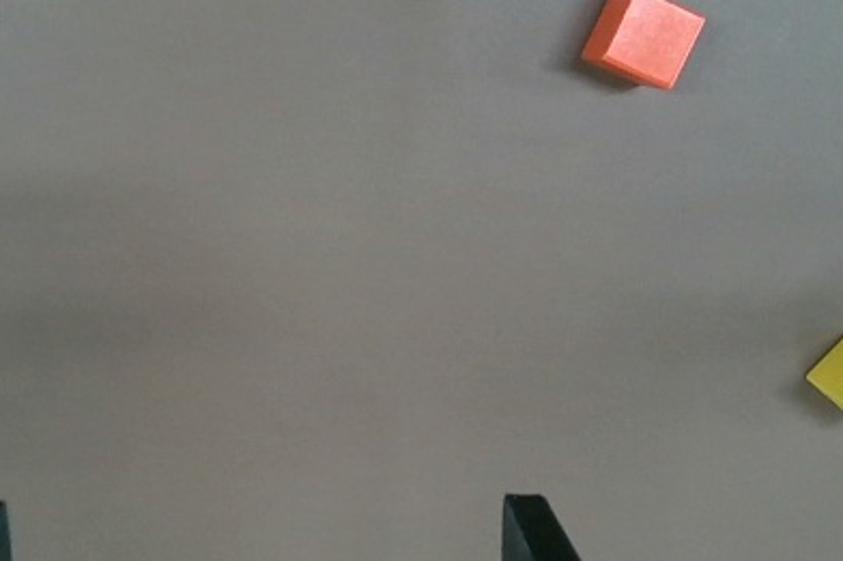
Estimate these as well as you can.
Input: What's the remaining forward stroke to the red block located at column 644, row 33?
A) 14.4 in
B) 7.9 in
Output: A)
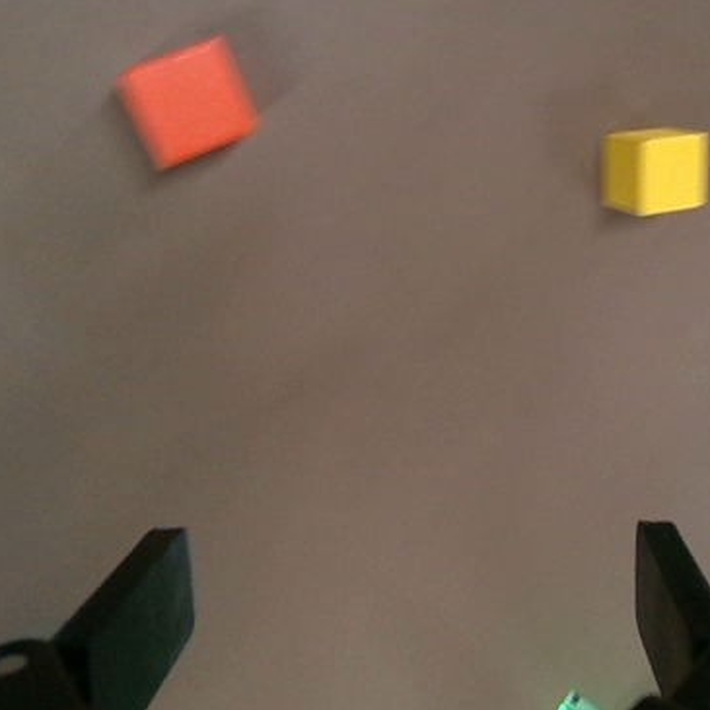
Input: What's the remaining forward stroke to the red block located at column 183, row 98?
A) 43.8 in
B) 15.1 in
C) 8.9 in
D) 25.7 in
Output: C)
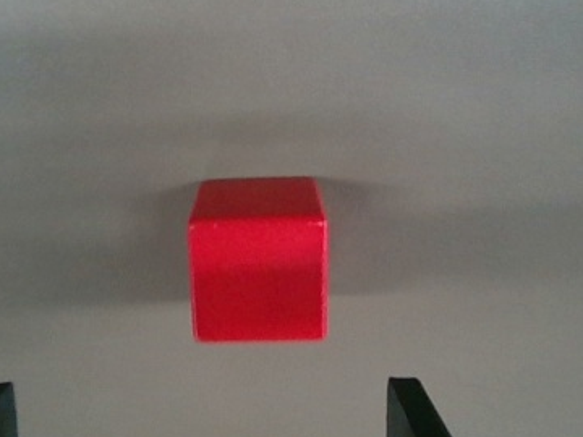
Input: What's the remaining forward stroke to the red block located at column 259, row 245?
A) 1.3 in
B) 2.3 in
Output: B)
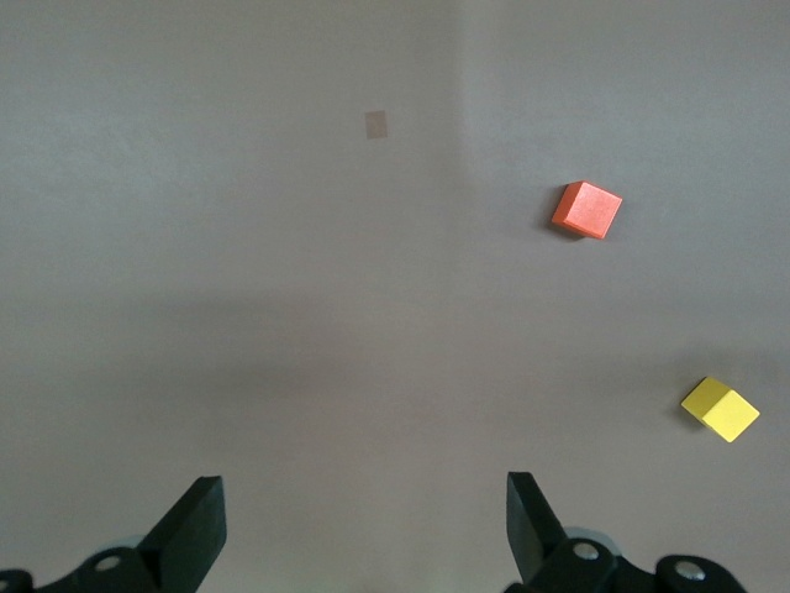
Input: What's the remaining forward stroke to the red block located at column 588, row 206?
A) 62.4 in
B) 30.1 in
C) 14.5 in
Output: C)
